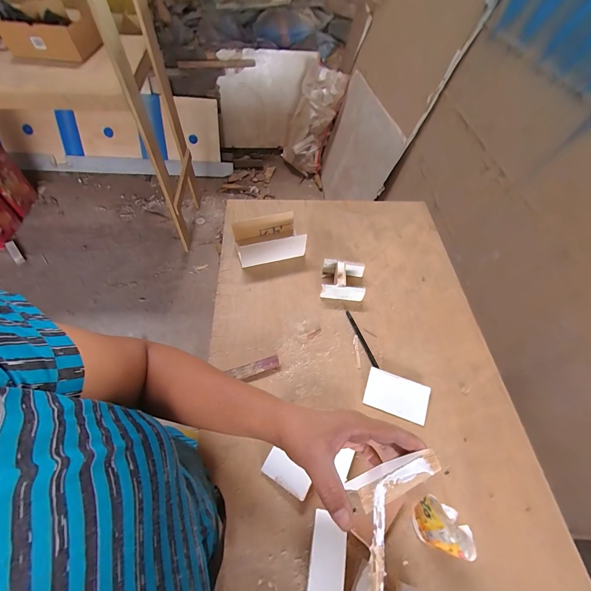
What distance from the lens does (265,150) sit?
2156 mm

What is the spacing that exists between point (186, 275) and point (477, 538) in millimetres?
1487

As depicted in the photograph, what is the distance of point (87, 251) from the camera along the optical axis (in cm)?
153.5

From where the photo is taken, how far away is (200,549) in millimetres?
280

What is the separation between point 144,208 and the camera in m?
1.79

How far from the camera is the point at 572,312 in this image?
0.59 m

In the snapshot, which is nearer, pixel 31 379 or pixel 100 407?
pixel 31 379

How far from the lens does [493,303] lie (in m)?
0.75

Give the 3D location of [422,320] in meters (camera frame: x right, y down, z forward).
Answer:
(0.254, 0.050, 0.587)

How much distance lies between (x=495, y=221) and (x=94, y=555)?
3.182 feet

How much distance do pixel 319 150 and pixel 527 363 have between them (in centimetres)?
175.0

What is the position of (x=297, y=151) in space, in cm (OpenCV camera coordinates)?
(1.7, -97.0, 197.3)

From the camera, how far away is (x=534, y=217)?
2.248 ft

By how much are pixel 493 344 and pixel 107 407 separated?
0.80m

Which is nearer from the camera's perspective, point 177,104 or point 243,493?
point 243,493

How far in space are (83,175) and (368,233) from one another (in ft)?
6.38

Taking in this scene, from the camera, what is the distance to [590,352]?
1.845 feet

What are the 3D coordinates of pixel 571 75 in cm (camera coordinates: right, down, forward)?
(60.2, -47.9, 64.0)

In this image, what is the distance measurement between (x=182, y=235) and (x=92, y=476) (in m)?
1.52

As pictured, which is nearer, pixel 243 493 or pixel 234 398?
pixel 234 398

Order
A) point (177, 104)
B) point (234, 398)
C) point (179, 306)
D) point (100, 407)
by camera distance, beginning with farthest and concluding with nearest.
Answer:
1. point (177, 104)
2. point (179, 306)
3. point (234, 398)
4. point (100, 407)

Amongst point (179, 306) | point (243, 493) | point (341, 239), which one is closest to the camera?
point (243, 493)

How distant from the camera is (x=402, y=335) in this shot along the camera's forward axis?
22.30 inches
